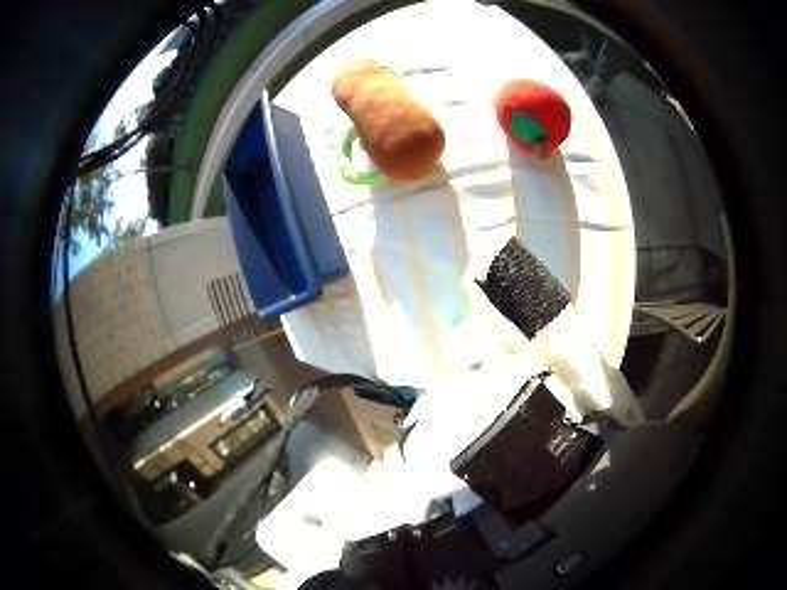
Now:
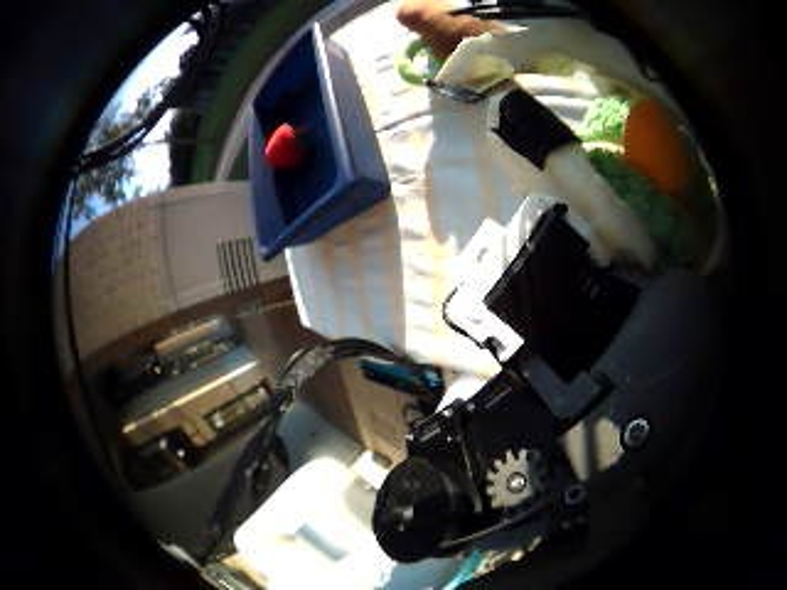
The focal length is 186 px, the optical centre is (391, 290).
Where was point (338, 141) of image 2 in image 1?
[301, 258]
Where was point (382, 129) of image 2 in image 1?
[336, 213]
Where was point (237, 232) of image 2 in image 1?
[223, 269]
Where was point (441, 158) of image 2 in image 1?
[383, 246]
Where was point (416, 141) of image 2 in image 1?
[363, 227]
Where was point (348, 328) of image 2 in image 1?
[335, 364]
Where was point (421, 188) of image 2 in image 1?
[371, 266]
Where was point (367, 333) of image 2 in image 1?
[350, 367]
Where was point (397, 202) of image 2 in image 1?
[355, 276]
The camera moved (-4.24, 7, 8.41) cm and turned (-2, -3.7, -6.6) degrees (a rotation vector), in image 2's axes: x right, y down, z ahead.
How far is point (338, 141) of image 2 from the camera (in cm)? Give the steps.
In image 1: (301, 258)
Lens distortion: too large to triangulate
Depth by eye ≈ 12.8 cm
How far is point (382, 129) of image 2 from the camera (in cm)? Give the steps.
In image 1: (336, 213)
Lens distortion: too large to triangulate
Depth by eye ≈ 19.7 cm
